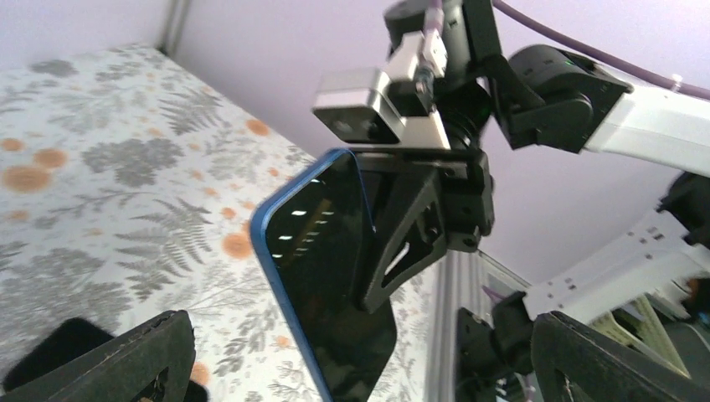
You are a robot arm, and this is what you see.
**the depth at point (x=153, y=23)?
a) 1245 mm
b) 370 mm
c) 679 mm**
c

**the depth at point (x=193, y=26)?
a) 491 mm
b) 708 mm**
b

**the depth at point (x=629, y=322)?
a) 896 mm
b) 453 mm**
a

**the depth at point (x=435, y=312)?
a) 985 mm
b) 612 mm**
b

